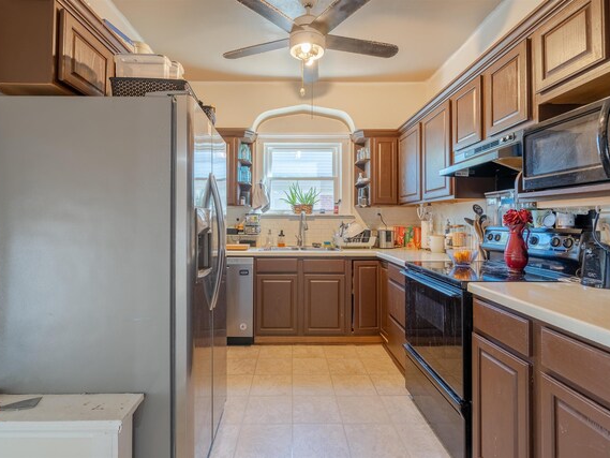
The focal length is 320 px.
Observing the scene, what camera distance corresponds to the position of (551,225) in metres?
1.77

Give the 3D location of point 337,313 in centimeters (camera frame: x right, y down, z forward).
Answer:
(31, 84, 314)

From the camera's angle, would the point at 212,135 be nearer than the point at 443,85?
Yes

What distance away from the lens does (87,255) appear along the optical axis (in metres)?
1.27

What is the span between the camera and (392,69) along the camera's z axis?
3.39 meters

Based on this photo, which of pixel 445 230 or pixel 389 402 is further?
pixel 445 230

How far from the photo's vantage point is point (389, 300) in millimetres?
2881

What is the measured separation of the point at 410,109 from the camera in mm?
3768

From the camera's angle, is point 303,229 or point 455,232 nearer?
point 455,232

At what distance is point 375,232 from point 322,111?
5.16ft

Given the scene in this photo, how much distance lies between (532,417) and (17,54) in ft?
8.10

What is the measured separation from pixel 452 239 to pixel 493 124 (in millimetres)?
1192

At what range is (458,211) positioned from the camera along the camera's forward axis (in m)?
3.05

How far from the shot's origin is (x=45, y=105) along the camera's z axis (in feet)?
4.13

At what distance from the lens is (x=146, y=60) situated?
1.55 metres

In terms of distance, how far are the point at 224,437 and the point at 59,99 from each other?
1.86m

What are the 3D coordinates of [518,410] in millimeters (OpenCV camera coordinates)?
(786, 670, 1198)

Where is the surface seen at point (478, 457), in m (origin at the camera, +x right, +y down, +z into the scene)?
(0.78, 1.03, 1.45)

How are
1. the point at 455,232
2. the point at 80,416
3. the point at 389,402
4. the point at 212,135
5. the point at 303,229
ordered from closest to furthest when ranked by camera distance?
the point at 80,416
the point at 212,135
the point at 389,402
the point at 455,232
the point at 303,229

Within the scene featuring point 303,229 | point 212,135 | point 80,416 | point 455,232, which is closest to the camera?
point 80,416

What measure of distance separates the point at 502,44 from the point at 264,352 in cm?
291

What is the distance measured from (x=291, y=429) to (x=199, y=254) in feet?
3.91

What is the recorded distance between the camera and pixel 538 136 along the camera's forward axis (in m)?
1.61
